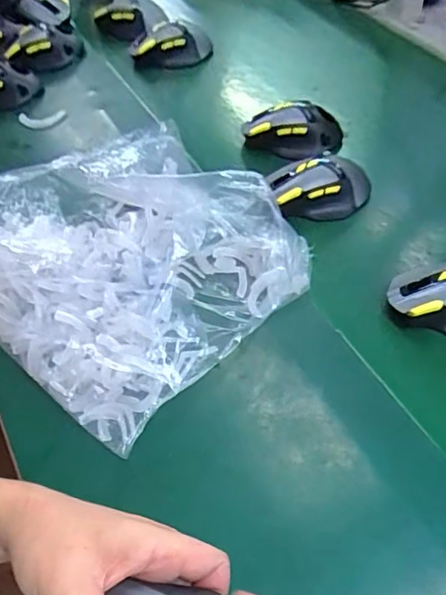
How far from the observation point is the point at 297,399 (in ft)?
1.362

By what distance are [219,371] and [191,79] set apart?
563 millimetres

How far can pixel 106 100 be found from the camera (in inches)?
31.63

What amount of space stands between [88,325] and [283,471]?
0.227m

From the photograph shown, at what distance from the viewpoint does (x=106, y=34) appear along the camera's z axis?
96.7cm

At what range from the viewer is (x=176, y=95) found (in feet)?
2.738

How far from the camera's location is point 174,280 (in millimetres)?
511

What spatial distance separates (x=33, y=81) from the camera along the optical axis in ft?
2.701

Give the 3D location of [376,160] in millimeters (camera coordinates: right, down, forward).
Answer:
(196, -149, 707)

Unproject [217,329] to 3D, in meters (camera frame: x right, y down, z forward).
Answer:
(-0.004, 0.039, 0.461)

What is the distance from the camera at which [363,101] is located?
2.590 feet

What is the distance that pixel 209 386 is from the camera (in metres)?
0.421

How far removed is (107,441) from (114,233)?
0.756ft

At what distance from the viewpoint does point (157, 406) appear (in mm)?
401

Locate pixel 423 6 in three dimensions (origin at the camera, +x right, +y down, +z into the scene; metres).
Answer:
(0.308, -0.402, 0.925)
